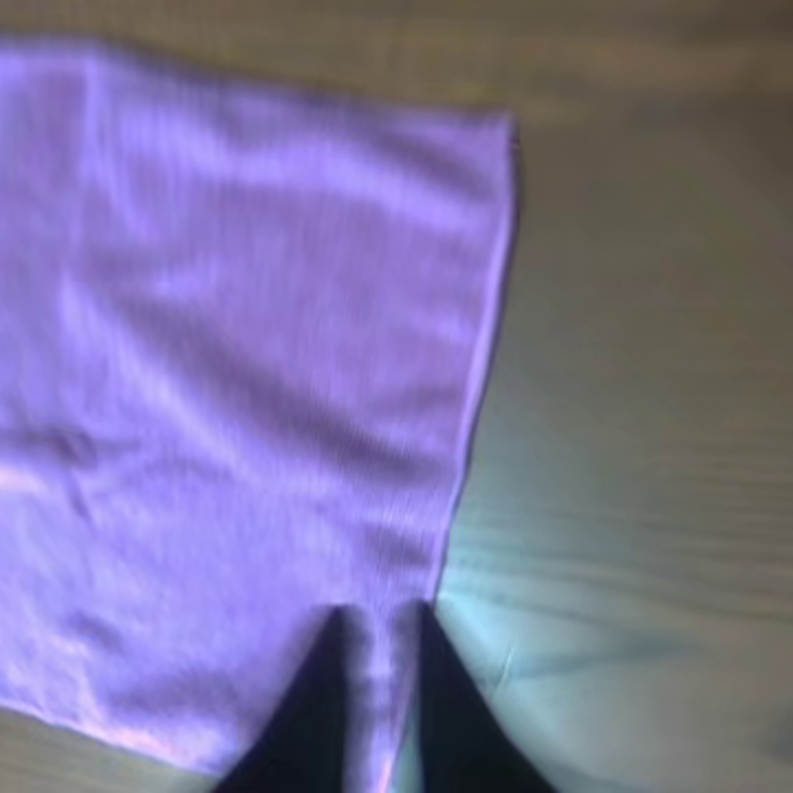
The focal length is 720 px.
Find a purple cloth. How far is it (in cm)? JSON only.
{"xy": [161, 256], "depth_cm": 27.6}
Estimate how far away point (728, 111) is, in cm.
21.9
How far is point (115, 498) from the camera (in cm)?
30.1
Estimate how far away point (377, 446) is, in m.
0.267
